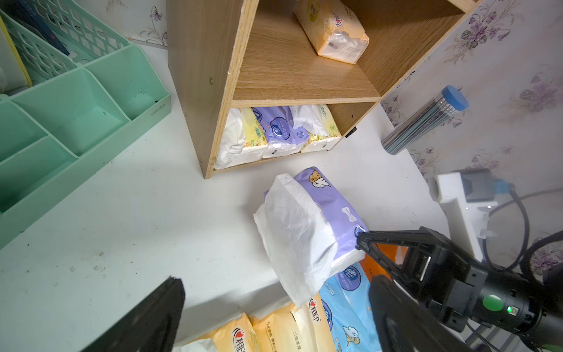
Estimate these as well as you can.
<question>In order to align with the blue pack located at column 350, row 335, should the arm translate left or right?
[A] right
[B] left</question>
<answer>A</answer>
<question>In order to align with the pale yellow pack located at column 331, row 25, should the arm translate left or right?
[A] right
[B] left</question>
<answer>A</answer>
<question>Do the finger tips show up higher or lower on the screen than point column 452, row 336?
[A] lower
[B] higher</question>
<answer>B</answer>
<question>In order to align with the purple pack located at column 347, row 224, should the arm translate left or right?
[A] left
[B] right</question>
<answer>B</answer>
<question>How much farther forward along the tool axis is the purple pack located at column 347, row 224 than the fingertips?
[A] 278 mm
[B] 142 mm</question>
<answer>B</answer>
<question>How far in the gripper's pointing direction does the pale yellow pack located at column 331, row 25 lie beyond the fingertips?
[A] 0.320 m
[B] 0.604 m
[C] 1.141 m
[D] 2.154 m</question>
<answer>A</answer>
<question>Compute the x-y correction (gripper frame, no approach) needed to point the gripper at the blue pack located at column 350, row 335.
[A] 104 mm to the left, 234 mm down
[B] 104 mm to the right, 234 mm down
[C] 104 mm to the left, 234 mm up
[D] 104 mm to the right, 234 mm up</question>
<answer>B</answer>
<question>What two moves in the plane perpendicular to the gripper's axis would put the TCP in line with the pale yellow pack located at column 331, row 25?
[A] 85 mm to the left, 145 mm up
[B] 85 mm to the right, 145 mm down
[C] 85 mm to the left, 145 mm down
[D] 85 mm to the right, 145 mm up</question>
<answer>D</answer>
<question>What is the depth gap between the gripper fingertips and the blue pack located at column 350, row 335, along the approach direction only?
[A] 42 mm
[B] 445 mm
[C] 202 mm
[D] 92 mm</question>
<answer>D</answer>
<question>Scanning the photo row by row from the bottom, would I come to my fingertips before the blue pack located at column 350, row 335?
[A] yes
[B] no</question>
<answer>B</answer>
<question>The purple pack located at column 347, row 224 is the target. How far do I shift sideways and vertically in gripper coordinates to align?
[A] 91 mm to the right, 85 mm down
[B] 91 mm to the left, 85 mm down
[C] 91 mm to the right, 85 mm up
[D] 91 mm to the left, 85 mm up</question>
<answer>A</answer>
